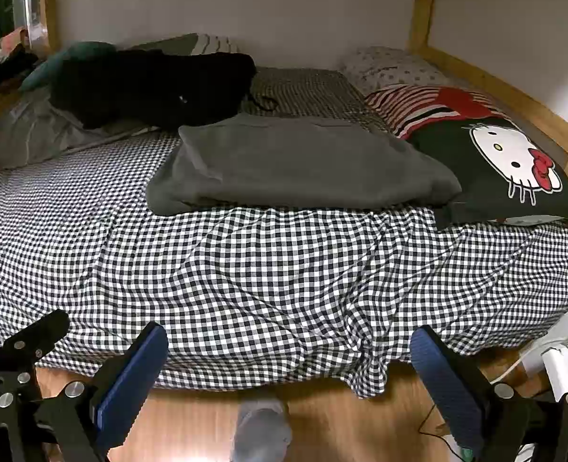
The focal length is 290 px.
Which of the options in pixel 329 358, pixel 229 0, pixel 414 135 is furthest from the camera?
pixel 229 0

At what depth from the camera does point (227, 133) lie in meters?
0.582

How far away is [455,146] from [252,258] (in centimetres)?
52.7

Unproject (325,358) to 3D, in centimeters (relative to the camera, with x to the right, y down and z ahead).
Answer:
(6.3, 19.3, 40.9)

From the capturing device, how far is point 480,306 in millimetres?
410

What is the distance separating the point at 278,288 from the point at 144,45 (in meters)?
1.510

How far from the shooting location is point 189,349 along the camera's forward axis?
399mm

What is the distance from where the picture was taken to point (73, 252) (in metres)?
0.444

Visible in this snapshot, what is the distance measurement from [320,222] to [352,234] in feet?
0.178

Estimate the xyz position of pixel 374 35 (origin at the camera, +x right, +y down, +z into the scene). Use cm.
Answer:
(46.2, -101.5, 121.0)

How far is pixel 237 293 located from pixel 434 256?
330mm

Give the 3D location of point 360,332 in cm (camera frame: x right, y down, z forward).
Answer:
(11.4, 14.9, 40.6)

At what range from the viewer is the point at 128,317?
40.6 cm

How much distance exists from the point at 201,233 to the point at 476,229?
48.9cm

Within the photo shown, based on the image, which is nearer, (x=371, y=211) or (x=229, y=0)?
(x=371, y=211)

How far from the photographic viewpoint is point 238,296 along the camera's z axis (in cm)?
40.8

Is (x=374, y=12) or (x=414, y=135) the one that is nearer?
(x=414, y=135)

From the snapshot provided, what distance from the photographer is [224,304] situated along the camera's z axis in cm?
42.1

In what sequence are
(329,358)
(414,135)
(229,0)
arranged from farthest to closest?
(229,0) > (414,135) > (329,358)

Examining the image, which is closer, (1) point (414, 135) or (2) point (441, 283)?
(2) point (441, 283)

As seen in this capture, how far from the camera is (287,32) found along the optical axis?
4.015ft

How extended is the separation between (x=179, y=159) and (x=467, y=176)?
0.573m

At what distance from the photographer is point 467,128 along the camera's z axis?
0.597m
